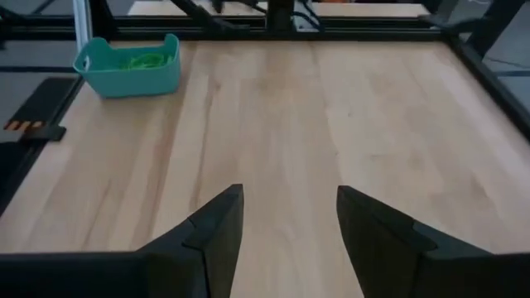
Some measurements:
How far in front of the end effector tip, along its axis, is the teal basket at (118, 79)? The teal basket at (118, 79) is 12.7 inches ahead.
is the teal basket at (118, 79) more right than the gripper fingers nope
